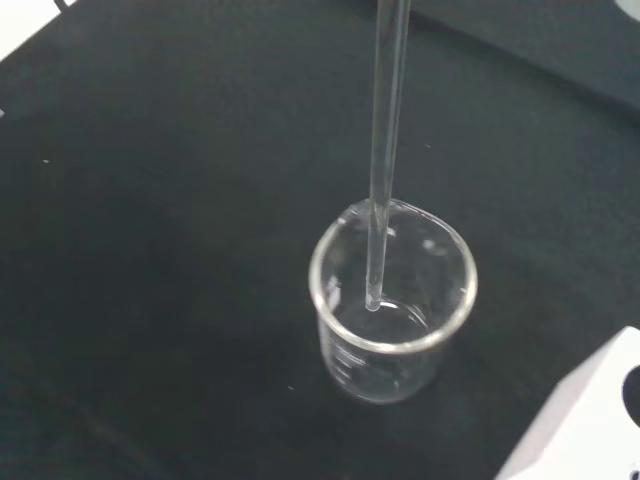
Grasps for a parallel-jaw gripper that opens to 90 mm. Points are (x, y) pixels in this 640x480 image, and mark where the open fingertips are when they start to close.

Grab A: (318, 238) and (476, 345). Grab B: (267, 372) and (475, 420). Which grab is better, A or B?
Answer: A

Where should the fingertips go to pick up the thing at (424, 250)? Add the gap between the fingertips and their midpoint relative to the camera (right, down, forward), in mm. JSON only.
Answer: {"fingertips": [[291, 281], [486, 320]], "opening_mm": 90, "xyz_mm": [29, 27, 279]}

